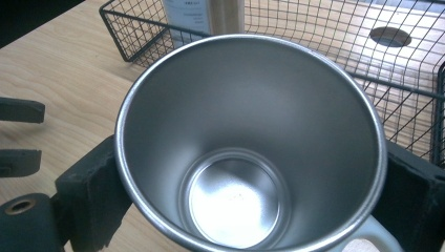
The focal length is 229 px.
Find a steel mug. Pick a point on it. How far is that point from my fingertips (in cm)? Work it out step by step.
Where the fingertips would meet: pixel (240, 139), depth ~ 11.2 cm
Steel mug: pixel (247, 146), depth ~ 11.9 cm
Forward = object depth - fingertip depth = 11.9 - 11.2 = 0.7 cm
Right of the fingertips ~ 0.4 cm
Down from the fingertips ~ 0.4 cm
Distance = sqrt(forward**2 + right**2 + down**2) = sqrt(0.7**2 + 0.4**2 + 0.4**2) = 0.9 cm
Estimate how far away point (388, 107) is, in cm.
23.9
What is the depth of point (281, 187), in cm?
11.0
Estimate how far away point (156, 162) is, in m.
0.089
